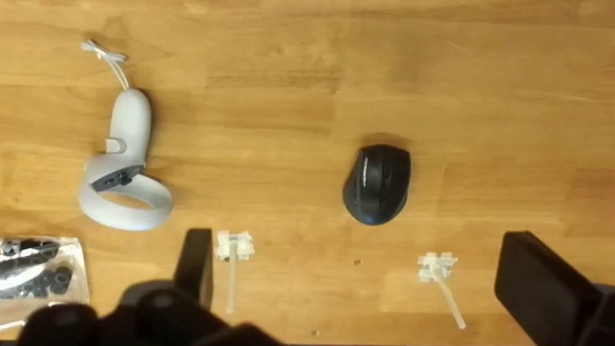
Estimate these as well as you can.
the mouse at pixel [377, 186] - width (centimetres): 6.6
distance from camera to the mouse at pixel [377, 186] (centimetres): 56.6
